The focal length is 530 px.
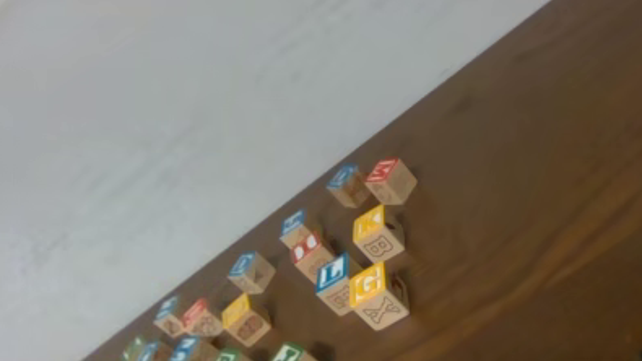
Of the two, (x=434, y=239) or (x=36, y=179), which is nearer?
(x=434, y=239)

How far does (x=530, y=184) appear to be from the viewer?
1.202 feet

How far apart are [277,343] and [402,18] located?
13.84 inches

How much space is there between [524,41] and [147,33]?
1.264ft

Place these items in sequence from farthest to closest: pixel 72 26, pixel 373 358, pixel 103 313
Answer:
pixel 103 313, pixel 72 26, pixel 373 358

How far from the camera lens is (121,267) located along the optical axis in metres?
0.681

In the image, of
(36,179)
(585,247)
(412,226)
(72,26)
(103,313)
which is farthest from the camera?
(103,313)

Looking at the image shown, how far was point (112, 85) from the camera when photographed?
579 mm

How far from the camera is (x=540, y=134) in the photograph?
402 mm

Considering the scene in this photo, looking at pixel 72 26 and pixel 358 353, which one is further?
pixel 72 26

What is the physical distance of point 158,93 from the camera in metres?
0.584

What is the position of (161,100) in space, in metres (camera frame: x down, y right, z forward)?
(-0.087, -0.171, 0.588)

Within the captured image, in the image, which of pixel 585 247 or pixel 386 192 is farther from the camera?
pixel 386 192

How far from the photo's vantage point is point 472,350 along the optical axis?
29.6 centimetres

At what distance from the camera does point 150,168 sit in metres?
0.622

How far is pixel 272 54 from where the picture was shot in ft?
1.872

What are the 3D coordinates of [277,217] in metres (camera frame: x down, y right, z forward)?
(0.044, -0.051, 0.630)

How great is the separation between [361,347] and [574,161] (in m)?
0.196

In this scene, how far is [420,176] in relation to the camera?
1.565 feet

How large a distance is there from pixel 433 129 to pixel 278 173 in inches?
7.80

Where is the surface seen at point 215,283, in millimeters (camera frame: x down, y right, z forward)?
(119, -120, 612)

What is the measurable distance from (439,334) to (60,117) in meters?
0.476

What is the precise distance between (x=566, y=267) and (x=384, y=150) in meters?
0.295
